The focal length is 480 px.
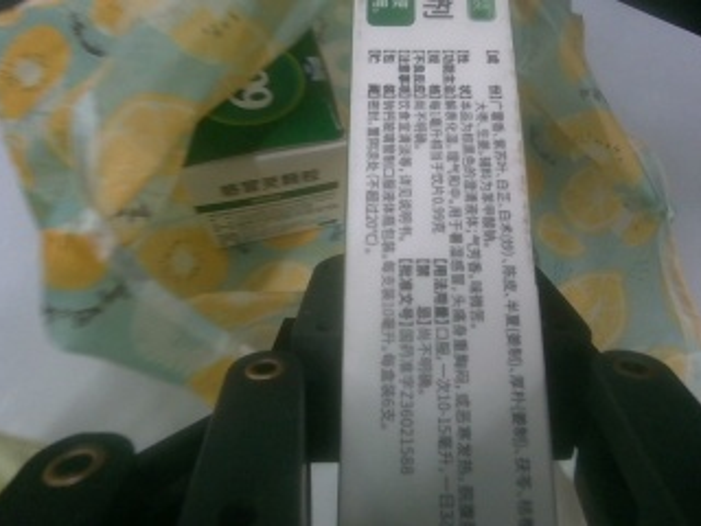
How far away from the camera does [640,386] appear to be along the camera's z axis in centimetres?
6.4

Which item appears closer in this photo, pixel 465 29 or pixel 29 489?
pixel 29 489

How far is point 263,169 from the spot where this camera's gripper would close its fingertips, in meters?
0.13

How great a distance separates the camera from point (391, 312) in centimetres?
7.3

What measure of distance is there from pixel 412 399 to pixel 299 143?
6.56 inches

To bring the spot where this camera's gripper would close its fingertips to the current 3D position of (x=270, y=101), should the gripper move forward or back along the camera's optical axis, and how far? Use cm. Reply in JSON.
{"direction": "forward", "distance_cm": 10.9}

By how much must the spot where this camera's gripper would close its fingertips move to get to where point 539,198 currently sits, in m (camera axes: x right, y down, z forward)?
(0.103, -0.048, 0.180)

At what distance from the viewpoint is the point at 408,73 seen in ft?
0.29

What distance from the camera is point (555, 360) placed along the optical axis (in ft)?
0.25

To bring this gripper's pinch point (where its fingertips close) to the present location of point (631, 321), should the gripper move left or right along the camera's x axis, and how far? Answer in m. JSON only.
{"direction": "right", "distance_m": 0.137}

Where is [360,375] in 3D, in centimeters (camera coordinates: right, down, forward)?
(0.2, 1.7, 7.0)

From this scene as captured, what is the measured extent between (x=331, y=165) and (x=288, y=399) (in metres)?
0.18

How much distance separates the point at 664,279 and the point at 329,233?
18.7cm

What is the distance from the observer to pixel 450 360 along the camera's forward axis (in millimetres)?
70

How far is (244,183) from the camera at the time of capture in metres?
0.22

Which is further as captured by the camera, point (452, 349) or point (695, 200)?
point (695, 200)

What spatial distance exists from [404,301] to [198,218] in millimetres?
191

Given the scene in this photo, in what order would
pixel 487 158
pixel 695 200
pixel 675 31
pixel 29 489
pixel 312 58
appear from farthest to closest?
pixel 675 31, pixel 695 200, pixel 312 58, pixel 487 158, pixel 29 489

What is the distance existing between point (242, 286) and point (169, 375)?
5.8 cm

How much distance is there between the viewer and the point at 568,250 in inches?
10.90

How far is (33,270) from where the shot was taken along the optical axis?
0.869 feet

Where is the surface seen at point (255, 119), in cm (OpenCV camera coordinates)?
(-4.3, -6.5, 21.8)

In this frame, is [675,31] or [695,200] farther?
[675,31]

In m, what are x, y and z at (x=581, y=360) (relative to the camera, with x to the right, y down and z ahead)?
(0.038, 0.016, 0.075)

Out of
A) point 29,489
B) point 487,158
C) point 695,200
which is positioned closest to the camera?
point 29,489

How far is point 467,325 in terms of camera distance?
0.07m
